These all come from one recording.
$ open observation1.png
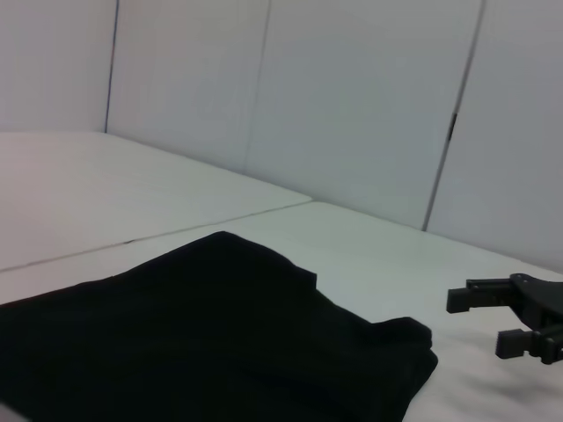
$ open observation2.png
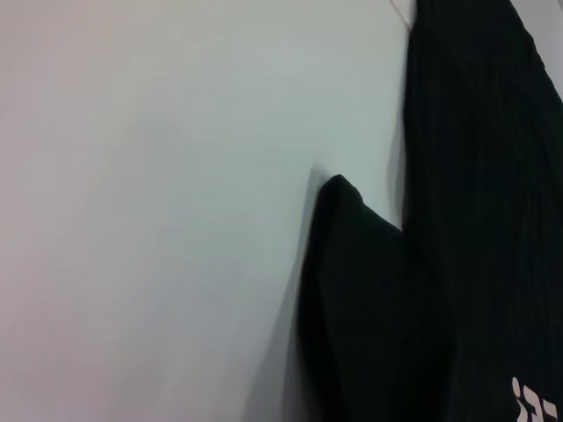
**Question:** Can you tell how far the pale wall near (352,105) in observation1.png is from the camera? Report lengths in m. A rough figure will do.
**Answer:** About 0.88 m from the camera.

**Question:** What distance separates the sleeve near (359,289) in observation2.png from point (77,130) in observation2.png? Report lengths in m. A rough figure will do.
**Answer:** Estimated: 0.15 m.

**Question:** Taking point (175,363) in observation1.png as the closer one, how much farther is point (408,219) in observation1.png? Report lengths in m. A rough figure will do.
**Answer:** Point (408,219) in observation1.png sits 0.50 m further back.

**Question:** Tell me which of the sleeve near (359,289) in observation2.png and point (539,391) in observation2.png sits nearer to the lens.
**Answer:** The sleeve near (359,289) in observation2.png is in front.

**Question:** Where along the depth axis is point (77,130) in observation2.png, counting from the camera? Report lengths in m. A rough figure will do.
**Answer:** Its depth is about 0.16 m.

